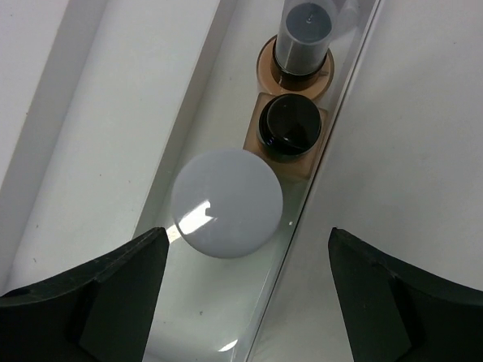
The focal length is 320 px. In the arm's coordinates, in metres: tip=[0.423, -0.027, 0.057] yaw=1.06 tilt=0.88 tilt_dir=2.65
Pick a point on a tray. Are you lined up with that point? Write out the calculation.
Tray: pixel (209, 323)
Spot straight below the gripper: (250, 226)
Error right in the image: about -0.026 m
Error up in the image: about -0.060 m
Image right, in the arm's axes = (cos(yaw), sin(yaw)) = (cos(1.06), sin(1.06)) = (0.489, 0.872)
Image up, in the arm's axes = (-sin(yaw), cos(yaw)) = (-0.872, 0.489)
Move = error right * image right + error up * image up = -0.026 * (0.489, 0.872) + (-0.060) * (-0.872, 0.489) = (0.040, -0.052) m
Target = tip + move = (0.423, -0.027) + (0.040, -0.052) = (0.463, -0.079) m
Distance to move = sqrt(0.040^2 + (-0.052)^2) = 0.066 m
Lined up (within 0.02 m)? 0.066 >= 0.02, so no
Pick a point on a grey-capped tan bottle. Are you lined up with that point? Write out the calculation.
Grey-capped tan bottle: pixel (305, 46)
Spot straight below the gripper: (250, 226)
Error right in the image: about 0.023 m
Error up in the image: about 0.069 m
Image right, in the arm's axes = (cos(yaw), sin(yaw)) = (cos(1.06), sin(1.06)) = (0.489, 0.872)
Image up, in the arm's axes = (-sin(yaw), cos(yaw)) = (-0.872, 0.489)
Move = error right * image right + error up * image up = 0.023 * (0.489, 0.872) + 0.069 * (-0.872, 0.489) = (-0.049, 0.054) m
Target = tip + move = (0.423, -0.027) + (-0.049, 0.054) = (0.374, 0.027) m
Distance to move = sqrt((-0.049)^2 + 0.054^2) = 0.073 m
Lined up (within 0.02 m)? 0.073 >= 0.02, so no
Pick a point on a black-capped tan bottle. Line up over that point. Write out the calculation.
Black-capped tan bottle: pixel (290, 128)
Spot straight below the gripper: (250, 226)
Error right in the image: about 0.017 m
Error up in the image: about 0.041 m
Image right, in the arm's axes = (cos(yaw), sin(yaw)) = (cos(1.06), sin(1.06)) = (0.489, 0.872)
Image up, in the arm's axes = (-sin(yaw), cos(yaw)) = (-0.872, 0.489)
Move = error right * image right + error up * image up = 0.017 * (0.489, 0.872) + 0.041 * (-0.872, 0.489) = (-0.027, 0.035) m
Target = tip + move = (0.423, -0.027) + (-0.027, 0.035) = (0.396, 0.008) m
Distance to move = sqrt((-0.027)^2 + 0.035^2) = 0.044 m
Lined up before moving (within 0.02 m)? 0.044 >= 0.02, so no
